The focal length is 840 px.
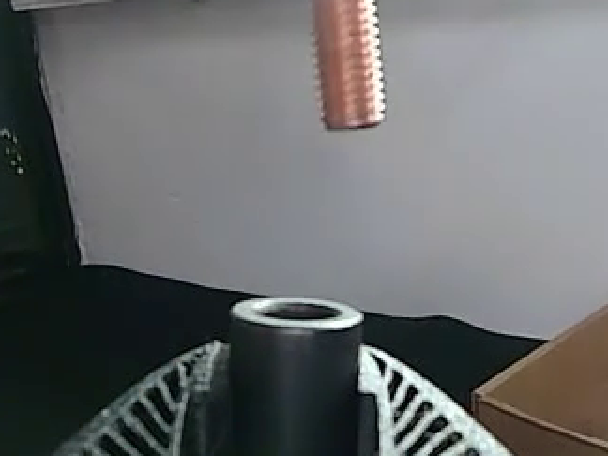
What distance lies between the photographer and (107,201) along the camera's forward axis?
90.7 cm

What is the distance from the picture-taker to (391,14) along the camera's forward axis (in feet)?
2.097

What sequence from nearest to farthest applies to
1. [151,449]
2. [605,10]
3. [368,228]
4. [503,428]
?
[151,449] < [503,428] < [605,10] < [368,228]

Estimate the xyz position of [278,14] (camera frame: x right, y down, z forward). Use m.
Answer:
(-0.021, -0.176, 0.699)

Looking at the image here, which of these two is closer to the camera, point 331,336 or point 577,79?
point 331,336

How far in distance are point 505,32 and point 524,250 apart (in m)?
0.159

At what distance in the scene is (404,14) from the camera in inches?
24.90

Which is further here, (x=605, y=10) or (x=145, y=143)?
(x=145, y=143)

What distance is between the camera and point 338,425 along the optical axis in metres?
0.129

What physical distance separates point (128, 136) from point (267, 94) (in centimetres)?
19.1

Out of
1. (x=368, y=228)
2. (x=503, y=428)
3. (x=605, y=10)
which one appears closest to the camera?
(x=503, y=428)

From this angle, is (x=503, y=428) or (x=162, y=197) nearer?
(x=503, y=428)

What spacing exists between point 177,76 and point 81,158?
18.3cm

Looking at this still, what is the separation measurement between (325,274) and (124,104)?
270mm

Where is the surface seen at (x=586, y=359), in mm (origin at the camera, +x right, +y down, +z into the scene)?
(175, 81, 516)

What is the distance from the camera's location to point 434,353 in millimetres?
628

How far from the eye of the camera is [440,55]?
2.049 ft

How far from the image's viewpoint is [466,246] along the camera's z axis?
25.69 inches

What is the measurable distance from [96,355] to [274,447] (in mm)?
590

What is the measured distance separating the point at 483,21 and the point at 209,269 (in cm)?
37.8

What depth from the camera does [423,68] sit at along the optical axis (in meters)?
0.636

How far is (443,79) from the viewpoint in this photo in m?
0.628

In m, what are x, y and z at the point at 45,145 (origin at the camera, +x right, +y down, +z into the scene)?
(-0.276, -0.088, 0.923)
